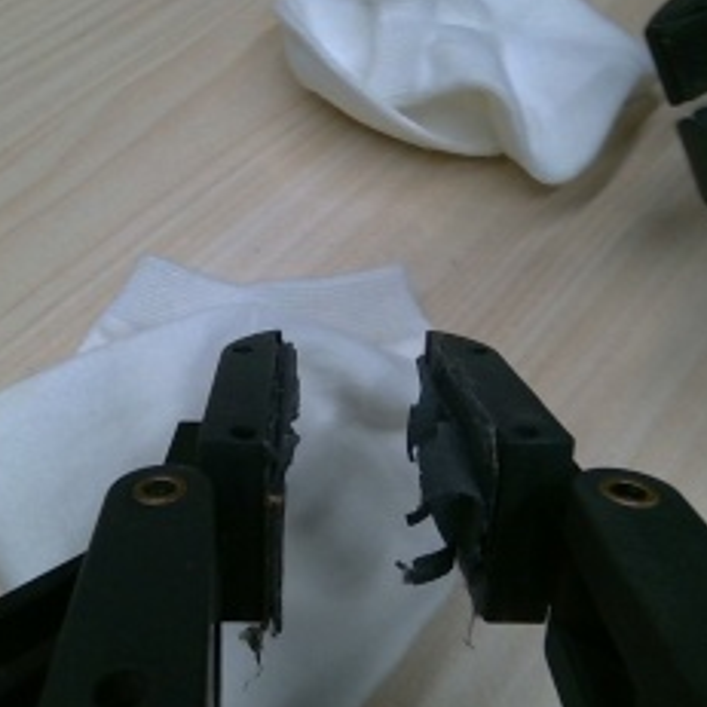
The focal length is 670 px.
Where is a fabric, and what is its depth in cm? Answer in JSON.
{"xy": [485, 71], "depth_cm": 15.4}
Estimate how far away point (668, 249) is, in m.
0.164
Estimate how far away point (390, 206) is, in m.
0.170
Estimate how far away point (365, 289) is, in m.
0.156
